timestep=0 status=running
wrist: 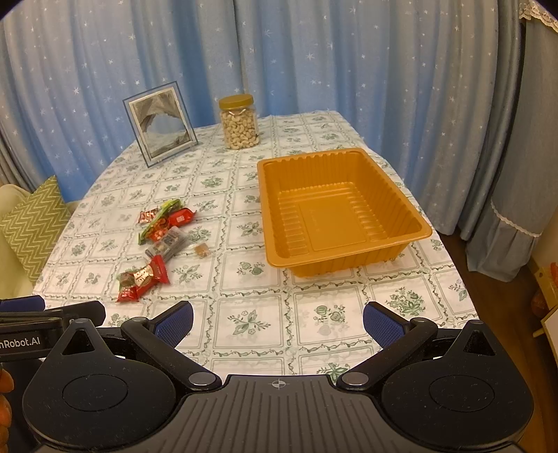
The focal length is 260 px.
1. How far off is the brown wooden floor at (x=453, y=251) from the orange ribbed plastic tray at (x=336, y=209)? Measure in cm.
About 122.7 cm.
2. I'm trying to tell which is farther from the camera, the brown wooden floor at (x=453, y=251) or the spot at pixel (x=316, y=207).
The brown wooden floor at (x=453, y=251).
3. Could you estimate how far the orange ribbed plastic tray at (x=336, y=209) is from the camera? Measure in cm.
About 44.7 cm.
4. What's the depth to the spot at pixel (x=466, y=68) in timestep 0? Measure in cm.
About 72.8 cm.
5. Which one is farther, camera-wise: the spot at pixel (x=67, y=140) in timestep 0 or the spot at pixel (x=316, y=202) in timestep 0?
The spot at pixel (x=67, y=140) in timestep 0.
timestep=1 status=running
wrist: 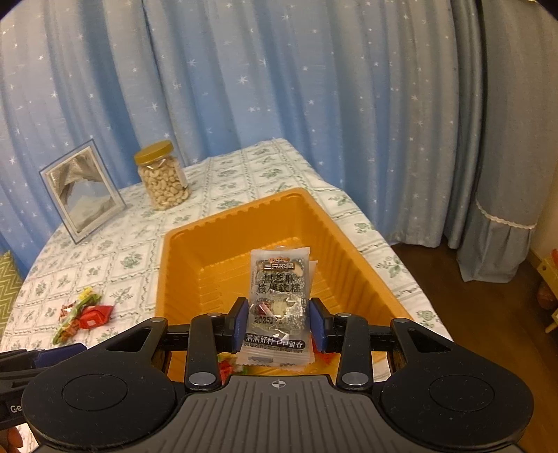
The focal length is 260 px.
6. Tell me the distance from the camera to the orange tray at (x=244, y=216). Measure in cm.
About 35.7 cm.
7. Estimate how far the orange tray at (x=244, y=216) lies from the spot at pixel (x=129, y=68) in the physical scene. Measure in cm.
About 62.6 cm.
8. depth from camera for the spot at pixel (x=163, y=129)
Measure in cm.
About 69.6 cm.
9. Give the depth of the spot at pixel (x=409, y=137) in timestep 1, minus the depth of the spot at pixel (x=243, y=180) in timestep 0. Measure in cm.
41.8 cm.
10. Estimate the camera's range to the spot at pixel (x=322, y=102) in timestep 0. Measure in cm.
About 85.3 cm.
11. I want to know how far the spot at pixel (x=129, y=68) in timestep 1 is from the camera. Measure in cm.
About 53.6 cm.
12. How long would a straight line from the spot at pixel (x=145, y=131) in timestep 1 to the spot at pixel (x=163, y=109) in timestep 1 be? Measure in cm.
About 8.8 cm.
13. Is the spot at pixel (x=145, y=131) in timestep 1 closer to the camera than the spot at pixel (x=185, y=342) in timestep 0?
No.
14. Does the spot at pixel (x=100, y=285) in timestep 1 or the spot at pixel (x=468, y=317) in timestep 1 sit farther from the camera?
The spot at pixel (x=468, y=317) in timestep 1.
